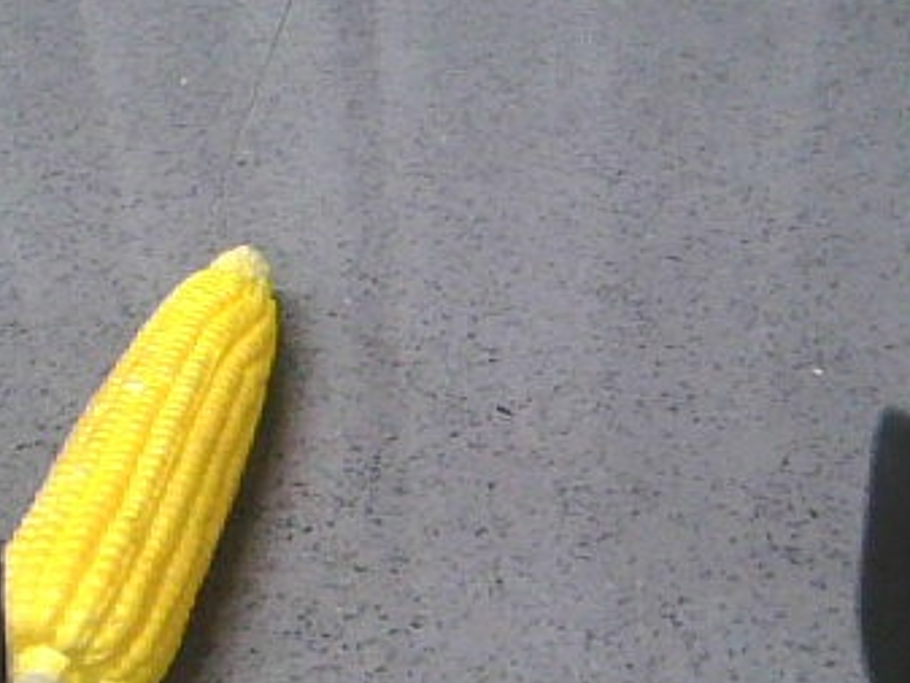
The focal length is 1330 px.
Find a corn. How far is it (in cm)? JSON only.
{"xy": [109, 554], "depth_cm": 33.3}
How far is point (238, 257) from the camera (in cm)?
46.1
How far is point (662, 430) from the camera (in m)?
0.428
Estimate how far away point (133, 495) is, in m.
0.349
